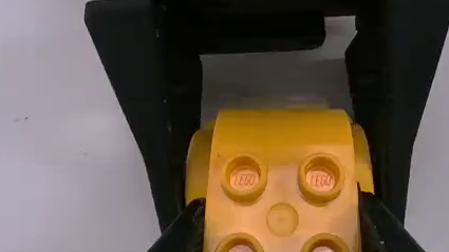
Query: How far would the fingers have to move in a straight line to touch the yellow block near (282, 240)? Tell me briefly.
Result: 1.5 cm in a straight line.
